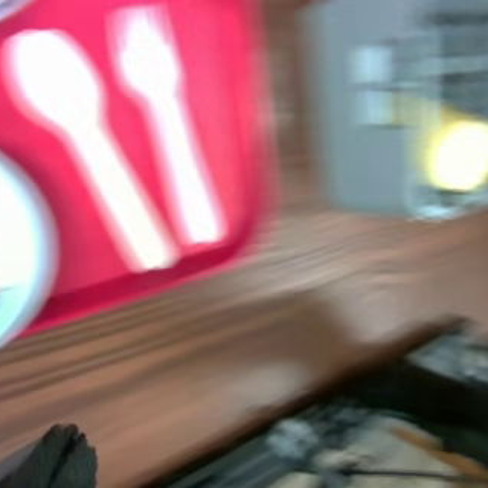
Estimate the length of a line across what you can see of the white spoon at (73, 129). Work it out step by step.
Actual size ≈ 15.2 cm
Endpoints: (29, 31), (137, 269)
Apparent size = √((137 − 29)² + (269 − 31)²) = 261 px
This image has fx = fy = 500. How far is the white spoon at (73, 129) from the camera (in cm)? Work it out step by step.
Distance = focal length × actual size / apparent size = 500 × 15.2 / 261 = 29.1 cm
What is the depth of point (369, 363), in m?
0.529
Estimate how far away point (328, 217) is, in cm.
44.9
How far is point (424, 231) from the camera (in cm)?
54.0
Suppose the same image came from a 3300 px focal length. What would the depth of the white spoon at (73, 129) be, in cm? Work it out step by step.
Distance = focal length × actual size / apparent size = 3300 × 15.2 / 261 = 192.2 cm
